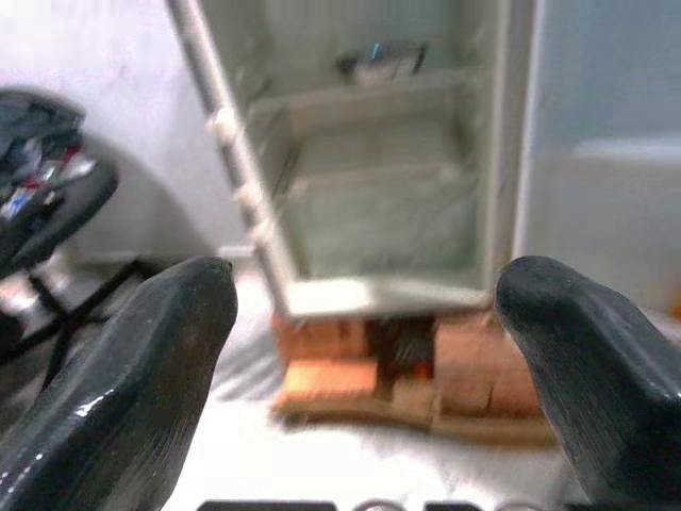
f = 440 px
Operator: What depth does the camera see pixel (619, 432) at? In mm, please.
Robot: That's 64 millimetres.
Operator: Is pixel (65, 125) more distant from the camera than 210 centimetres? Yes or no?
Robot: no
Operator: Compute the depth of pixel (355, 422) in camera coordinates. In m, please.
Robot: I'd estimate 0.931 metres.
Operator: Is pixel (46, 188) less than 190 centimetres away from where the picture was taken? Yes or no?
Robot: yes
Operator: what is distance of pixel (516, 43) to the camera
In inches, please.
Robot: Looks like 20.7 inches.
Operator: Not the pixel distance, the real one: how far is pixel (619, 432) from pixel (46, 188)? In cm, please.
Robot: Approximately 115.2 centimetres.
